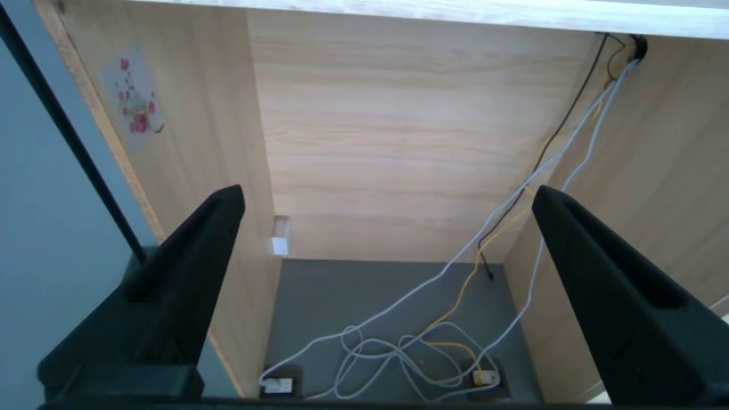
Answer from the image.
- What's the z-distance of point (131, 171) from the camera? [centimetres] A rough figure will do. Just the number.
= 36
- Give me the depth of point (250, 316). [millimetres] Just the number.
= 807
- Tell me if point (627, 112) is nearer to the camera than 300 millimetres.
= no
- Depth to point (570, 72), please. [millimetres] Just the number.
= 797
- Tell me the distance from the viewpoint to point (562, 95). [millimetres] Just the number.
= 832
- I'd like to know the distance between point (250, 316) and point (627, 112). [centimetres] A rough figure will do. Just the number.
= 85
